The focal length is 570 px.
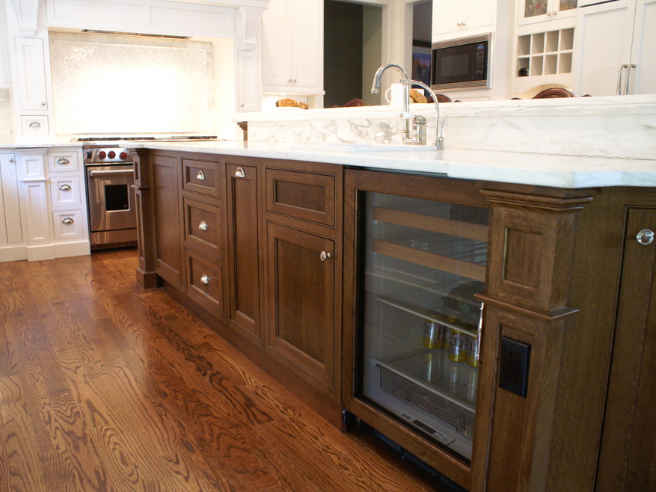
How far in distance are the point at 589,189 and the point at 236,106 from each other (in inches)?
197

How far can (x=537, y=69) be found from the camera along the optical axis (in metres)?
4.97

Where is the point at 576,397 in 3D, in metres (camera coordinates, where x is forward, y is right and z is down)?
(1.22, 0.53, 0.32)

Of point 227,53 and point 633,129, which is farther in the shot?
point 227,53

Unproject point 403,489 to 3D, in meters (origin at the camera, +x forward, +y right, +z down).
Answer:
(1.62, 0.21, 0.69)

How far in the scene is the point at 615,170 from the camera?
1085 millimetres

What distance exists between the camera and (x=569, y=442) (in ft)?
4.04

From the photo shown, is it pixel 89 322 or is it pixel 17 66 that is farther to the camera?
pixel 17 66

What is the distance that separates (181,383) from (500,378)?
147 centimetres

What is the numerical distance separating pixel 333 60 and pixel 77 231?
17.1 ft

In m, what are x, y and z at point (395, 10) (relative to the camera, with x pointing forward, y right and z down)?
(7.05, 0.83, -2.90)

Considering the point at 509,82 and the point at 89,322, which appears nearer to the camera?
the point at 89,322

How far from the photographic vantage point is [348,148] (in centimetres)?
195

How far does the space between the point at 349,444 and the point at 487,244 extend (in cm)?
90

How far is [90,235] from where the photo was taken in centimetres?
487

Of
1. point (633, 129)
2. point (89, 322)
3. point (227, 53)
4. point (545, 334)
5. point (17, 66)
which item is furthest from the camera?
point (227, 53)

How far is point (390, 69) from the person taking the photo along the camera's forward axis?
283 inches

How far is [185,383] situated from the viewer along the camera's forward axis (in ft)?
7.52

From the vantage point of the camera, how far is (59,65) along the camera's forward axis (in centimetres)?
514

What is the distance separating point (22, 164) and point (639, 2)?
15.5 ft

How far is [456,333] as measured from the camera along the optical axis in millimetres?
1536

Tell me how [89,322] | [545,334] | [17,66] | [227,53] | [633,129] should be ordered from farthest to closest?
[227,53]
[17,66]
[89,322]
[633,129]
[545,334]

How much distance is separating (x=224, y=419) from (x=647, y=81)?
148 inches
